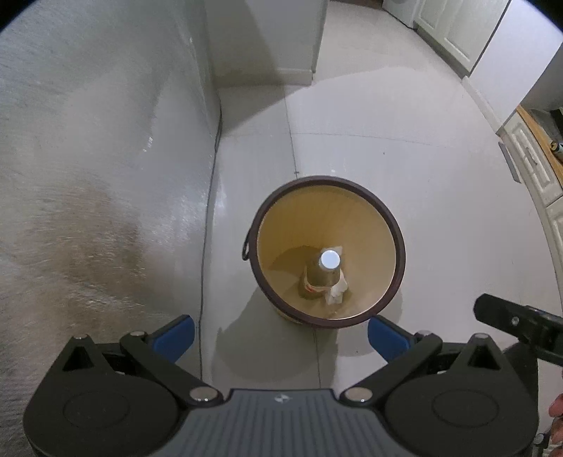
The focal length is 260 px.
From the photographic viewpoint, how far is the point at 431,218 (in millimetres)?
718

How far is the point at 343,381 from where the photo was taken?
0.56 m

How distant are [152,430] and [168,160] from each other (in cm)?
41.6

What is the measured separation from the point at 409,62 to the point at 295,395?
5.689 ft

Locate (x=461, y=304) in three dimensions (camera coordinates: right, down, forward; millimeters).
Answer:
(529, 140, 631)

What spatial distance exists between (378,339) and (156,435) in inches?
4.27

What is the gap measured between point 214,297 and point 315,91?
0.84 metres

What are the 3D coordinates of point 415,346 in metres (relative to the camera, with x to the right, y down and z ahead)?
(0.050, 0.033, 0.084)

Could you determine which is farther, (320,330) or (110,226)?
(320,330)

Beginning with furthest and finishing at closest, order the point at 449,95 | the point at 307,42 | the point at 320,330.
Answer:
1. the point at 449,95
2. the point at 307,42
3. the point at 320,330

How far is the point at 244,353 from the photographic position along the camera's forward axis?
22.30 inches

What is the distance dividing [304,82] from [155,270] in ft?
3.07

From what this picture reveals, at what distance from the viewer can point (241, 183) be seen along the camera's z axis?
709mm

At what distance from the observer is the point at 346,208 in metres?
0.47

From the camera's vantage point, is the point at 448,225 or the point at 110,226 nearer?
the point at 110,226

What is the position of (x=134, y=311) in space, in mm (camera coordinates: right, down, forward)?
(-174, 65, 272)

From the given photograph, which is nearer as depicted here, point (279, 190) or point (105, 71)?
point (105, 71)

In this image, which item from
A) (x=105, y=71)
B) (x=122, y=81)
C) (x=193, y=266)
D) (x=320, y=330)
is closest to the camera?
(x=105, y=71)

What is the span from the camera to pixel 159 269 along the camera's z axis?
0.36 meters

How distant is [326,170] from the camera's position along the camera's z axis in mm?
743

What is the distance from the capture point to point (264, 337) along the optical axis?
582mm

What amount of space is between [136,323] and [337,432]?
298 millimetres

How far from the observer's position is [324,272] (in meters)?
0.42
